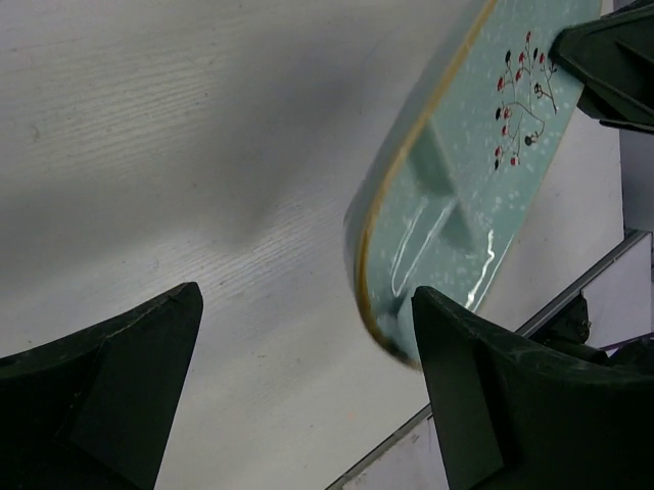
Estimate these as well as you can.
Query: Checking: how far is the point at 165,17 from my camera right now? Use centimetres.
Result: 23.6
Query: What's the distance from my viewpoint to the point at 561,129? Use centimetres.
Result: 21.9
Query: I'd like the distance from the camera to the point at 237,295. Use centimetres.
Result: 28.9
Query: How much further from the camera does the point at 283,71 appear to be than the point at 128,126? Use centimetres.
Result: 4.3
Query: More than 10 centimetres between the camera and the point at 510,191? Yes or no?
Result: Yes
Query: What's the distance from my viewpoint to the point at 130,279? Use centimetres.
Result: 25.1
